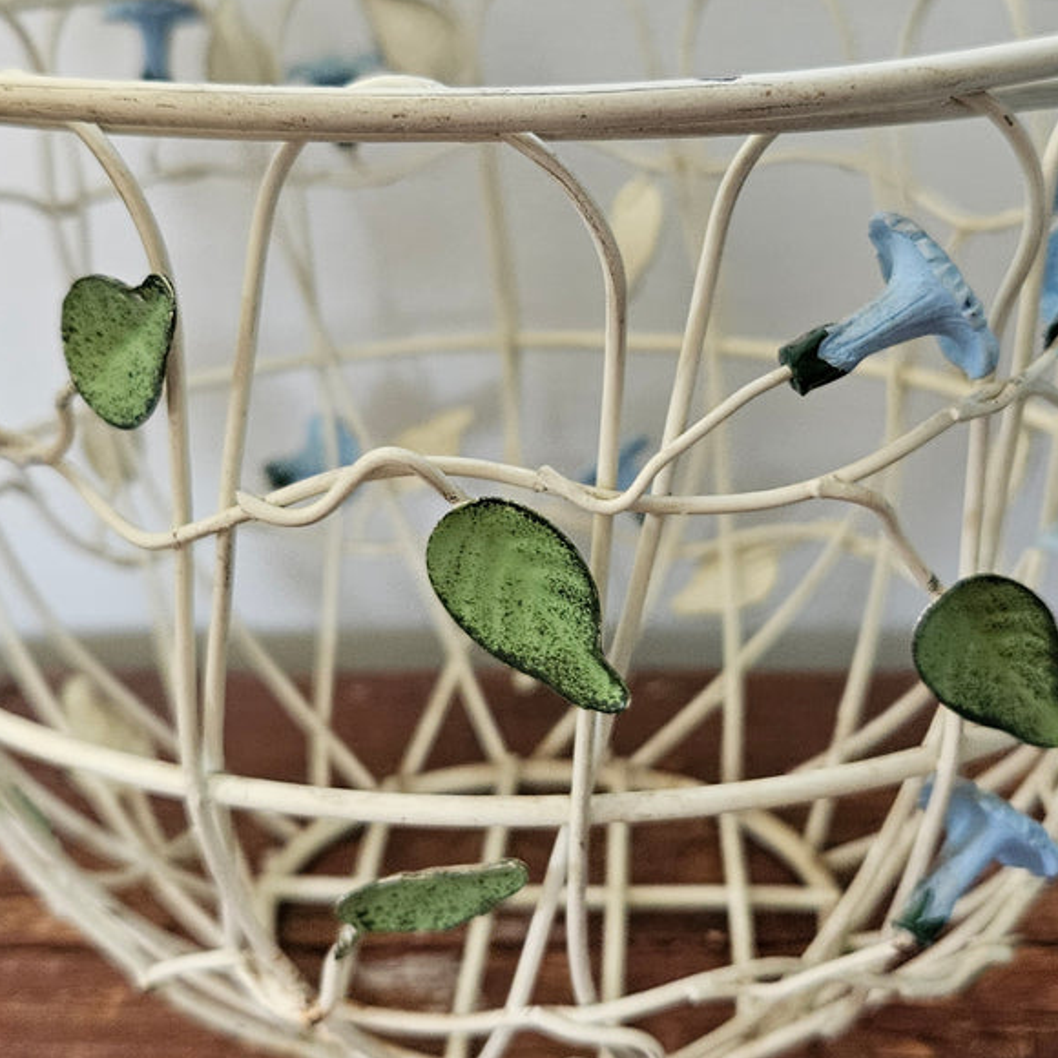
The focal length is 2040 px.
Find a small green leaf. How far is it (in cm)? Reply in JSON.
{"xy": [526, 597], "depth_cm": 29.2}
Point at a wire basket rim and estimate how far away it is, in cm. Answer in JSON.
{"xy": [544, 104], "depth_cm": 27.0}
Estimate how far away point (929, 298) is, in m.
0.285
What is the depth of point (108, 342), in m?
0.298
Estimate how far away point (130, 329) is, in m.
0.297
